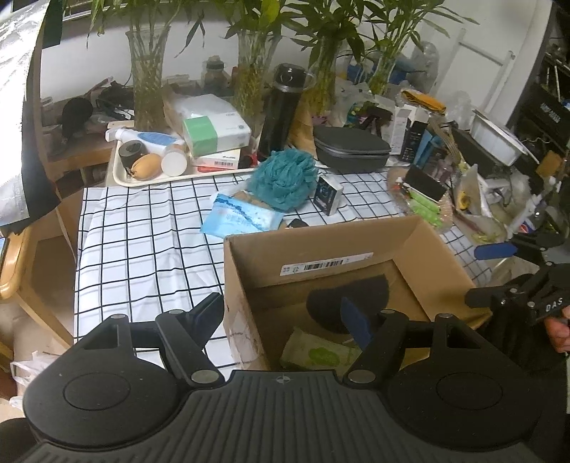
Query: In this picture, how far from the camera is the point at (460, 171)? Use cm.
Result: It's roughly 64.7 centimetres from the lens.
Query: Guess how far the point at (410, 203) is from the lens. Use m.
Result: 0.597 metres.
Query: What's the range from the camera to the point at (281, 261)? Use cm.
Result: It's about 27.1 centimetres away.
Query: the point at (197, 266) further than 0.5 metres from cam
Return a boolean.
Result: False
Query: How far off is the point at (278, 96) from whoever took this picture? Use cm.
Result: Around 48.8 centimetres.
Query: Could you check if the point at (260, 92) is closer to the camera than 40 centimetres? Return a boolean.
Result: False
